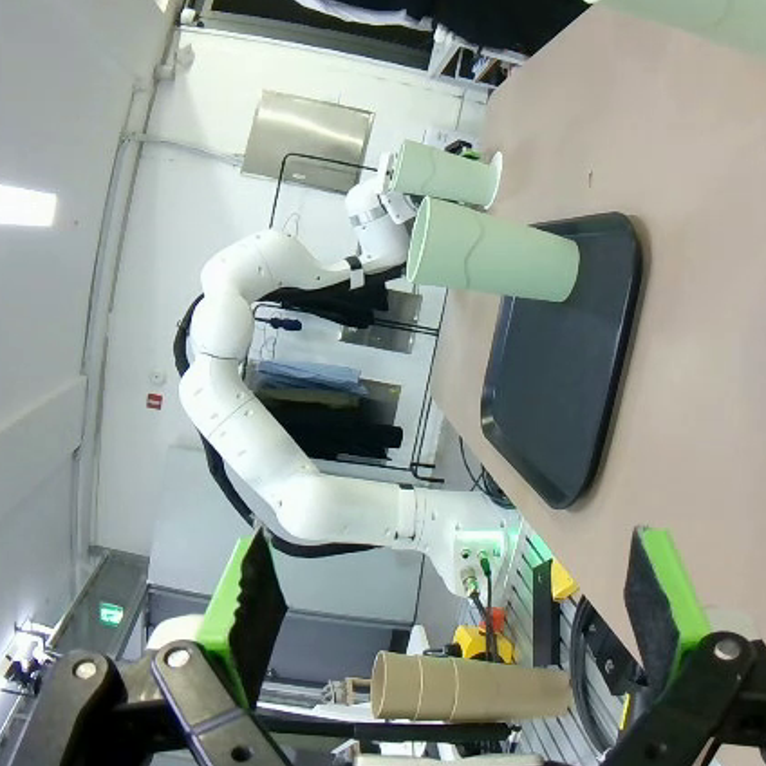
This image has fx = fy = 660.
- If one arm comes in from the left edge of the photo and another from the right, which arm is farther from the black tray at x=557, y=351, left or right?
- left
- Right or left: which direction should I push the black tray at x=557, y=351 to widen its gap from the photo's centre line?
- right
